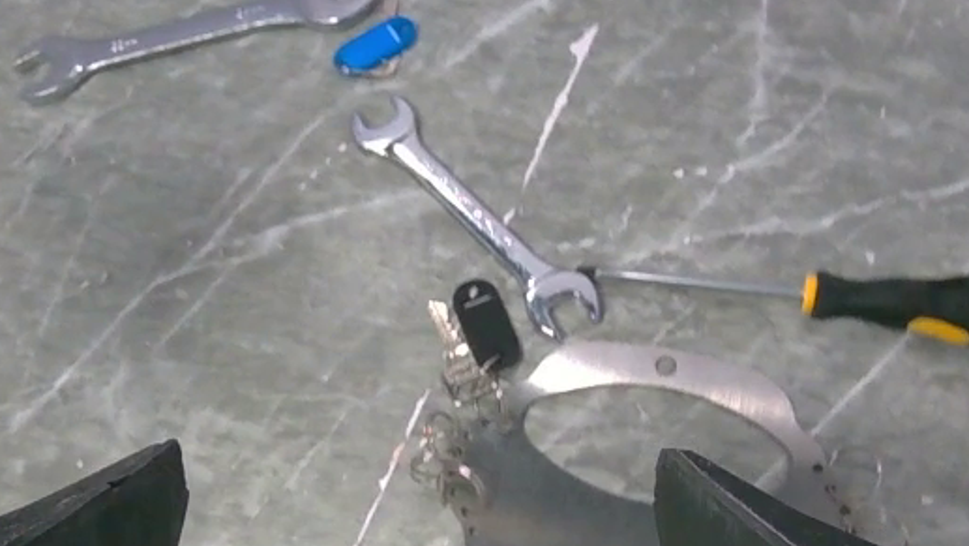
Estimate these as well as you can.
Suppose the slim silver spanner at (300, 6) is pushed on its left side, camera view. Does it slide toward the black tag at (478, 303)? yes
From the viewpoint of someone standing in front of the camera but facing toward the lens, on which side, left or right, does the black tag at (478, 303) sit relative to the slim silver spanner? left
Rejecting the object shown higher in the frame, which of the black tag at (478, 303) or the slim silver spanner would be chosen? the black tag
